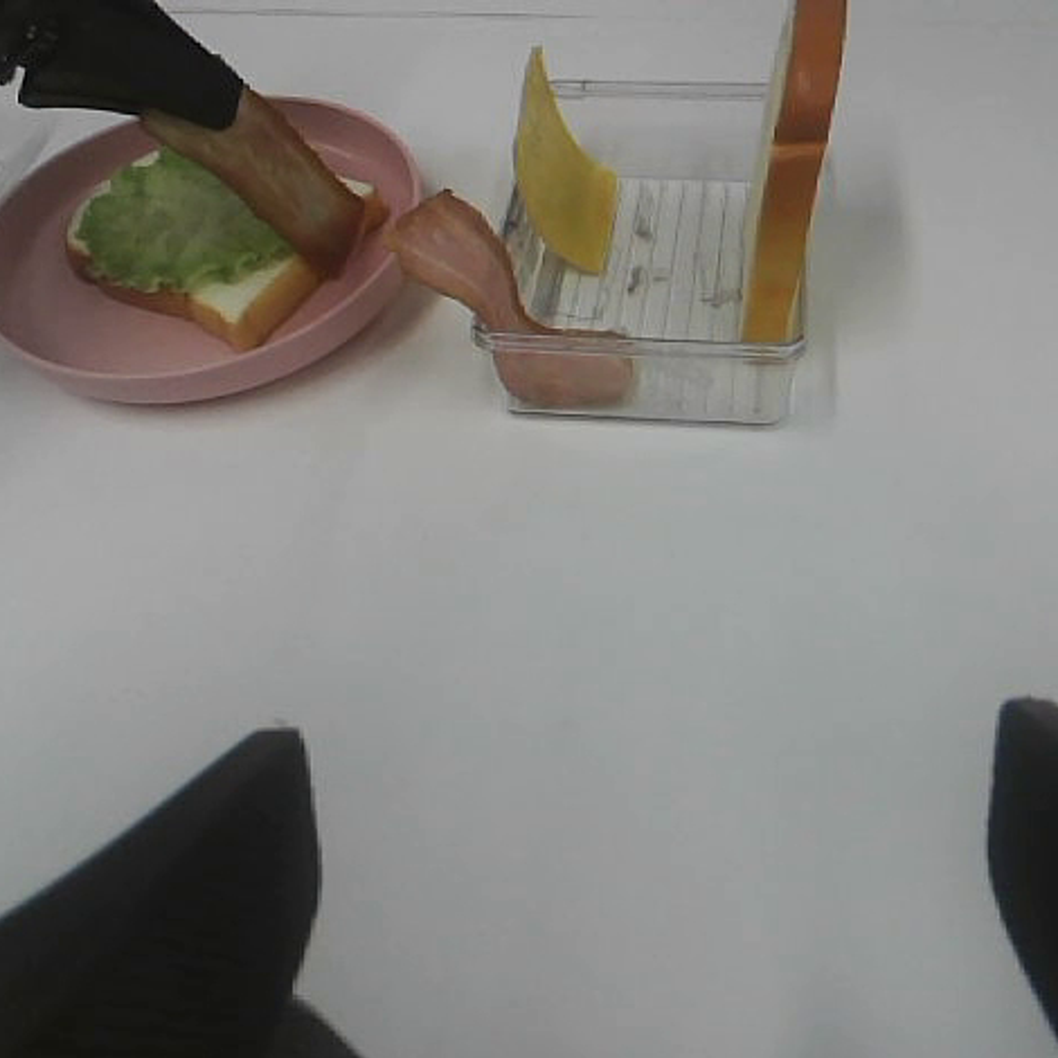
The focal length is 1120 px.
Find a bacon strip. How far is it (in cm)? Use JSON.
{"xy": [257, 156], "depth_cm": 47.4}
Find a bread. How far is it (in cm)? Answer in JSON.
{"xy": [811, 43], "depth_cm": 40.1}
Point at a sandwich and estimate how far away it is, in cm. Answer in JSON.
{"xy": [167, 237], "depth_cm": 51.9}
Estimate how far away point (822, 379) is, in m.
0.487
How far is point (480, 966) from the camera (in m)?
0.335
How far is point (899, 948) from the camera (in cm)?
33.3
